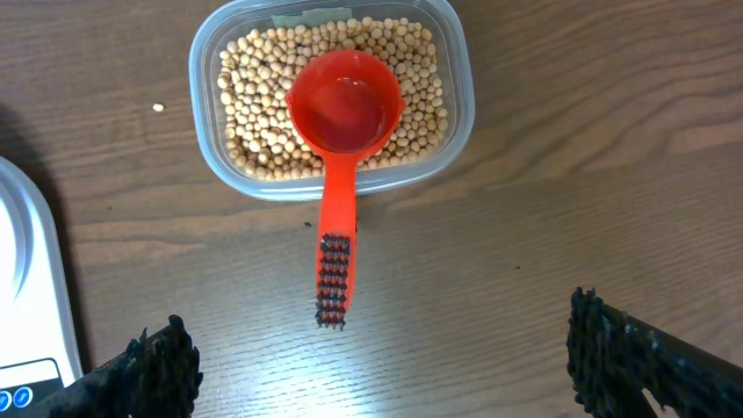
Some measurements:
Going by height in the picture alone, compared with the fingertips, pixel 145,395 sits lower.
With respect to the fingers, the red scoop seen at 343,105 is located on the left.
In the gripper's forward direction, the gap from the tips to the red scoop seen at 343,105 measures 15.8 cm.
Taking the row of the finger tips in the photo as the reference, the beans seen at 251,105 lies above it.
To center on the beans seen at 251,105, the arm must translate left.
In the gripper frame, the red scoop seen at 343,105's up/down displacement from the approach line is 3.3 cm up.
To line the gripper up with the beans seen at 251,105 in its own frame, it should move 7.3 cm left and 3.2 cm up.
